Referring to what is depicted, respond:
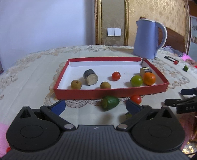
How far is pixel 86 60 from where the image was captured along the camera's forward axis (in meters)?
0.342

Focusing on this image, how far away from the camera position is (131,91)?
0.195m

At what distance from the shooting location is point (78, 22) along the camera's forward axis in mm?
796

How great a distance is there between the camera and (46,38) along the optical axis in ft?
2.514

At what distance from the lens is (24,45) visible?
69.9cm

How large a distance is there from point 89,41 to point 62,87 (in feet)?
2.674

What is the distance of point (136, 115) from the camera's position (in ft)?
0.238

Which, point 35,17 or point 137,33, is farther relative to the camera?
point 35,17

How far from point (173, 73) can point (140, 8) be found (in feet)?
3.440

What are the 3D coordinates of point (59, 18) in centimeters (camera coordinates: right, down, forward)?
(-36.9, -58.4, 71.6)

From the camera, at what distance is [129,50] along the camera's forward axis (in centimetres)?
56.6

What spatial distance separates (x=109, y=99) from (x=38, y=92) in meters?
0.195

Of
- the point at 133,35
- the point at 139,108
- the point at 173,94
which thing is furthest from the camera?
the point at 133,35

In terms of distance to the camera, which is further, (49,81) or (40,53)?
(40,53)

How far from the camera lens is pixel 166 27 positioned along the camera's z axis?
3.408ft

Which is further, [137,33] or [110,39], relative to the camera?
[110,39]

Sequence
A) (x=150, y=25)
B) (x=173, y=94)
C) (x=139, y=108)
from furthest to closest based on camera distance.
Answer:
(x=150, y=25) → (x=173, y=94) → (x=139, y=108)

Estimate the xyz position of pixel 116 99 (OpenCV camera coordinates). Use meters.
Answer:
(0.041, 0.044, 0.181)

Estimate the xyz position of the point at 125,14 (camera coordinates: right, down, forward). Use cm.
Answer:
(31.7, -70.1, 80.3)

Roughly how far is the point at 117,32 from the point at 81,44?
395mm

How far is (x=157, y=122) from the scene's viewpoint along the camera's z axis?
55 millimetres

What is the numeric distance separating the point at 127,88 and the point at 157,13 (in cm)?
155.7

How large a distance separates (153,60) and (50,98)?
1.680 ft
